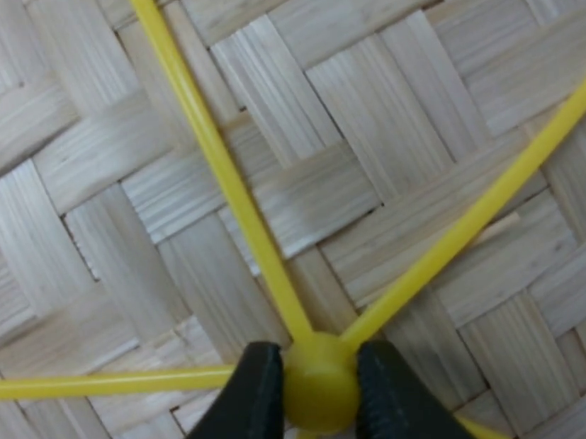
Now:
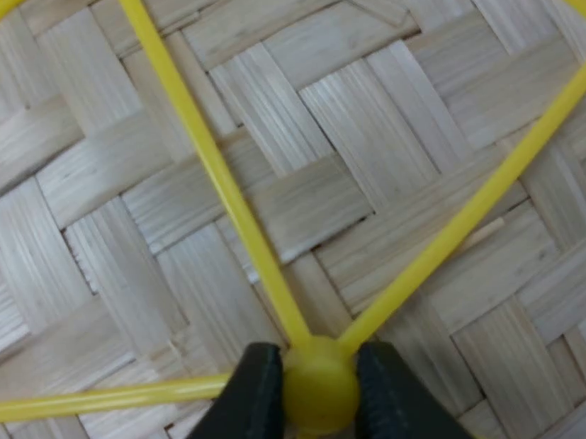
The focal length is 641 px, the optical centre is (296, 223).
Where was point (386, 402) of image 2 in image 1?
on the gripper
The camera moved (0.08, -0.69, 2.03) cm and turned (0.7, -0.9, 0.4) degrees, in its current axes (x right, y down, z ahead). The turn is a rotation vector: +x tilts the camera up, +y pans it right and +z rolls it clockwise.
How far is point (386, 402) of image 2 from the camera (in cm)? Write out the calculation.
Same point in image 1: it moves with the camera, so can't triangulate
Depth by eye ≈ 9.2 cm
